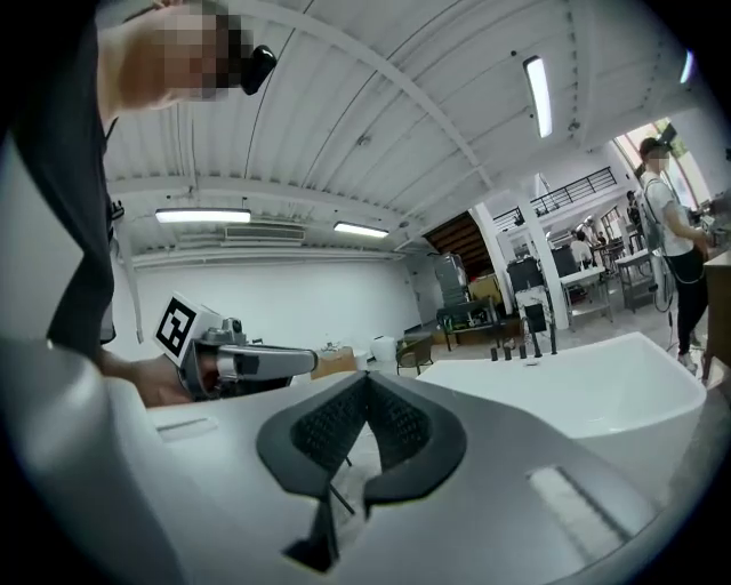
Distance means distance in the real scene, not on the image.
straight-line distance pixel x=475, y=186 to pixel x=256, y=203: 3.6 m.
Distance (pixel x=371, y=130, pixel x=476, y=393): 2.3 m.
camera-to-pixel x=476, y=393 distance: 0.7 m.
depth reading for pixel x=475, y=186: 2.6 m.
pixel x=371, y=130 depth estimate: 1.4 m.
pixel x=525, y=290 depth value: 2.0 m.
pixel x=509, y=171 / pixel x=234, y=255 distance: 4.8 m.
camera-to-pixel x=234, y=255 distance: 2.3 m.
